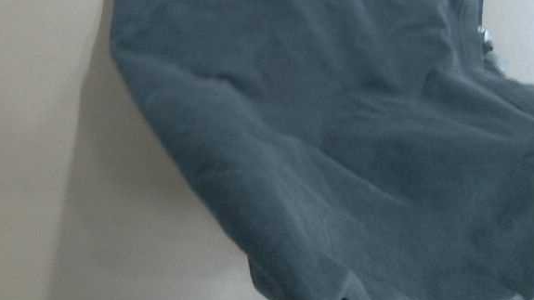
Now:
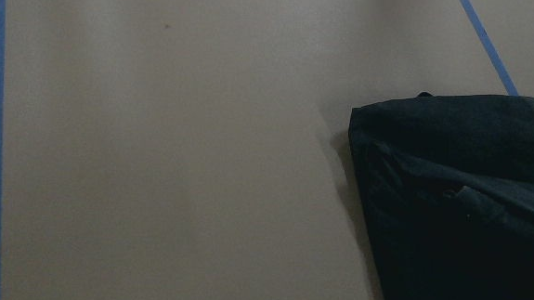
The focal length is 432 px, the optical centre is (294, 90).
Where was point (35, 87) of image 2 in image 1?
out of view
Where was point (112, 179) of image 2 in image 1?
out of view
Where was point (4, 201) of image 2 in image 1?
out of view
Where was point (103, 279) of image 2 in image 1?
out of view
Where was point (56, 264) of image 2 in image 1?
out of view
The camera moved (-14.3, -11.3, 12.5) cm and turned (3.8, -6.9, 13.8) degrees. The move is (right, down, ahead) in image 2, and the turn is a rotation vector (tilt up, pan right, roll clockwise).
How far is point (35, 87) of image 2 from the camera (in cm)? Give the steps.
Same point in image 1: out of view, so can't triangulate
Depth ≈ 30.5 cm
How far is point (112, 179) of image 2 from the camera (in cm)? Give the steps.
Same point in image 1: out of view, so can't triangulate
Depth ≈ 28.6 cm
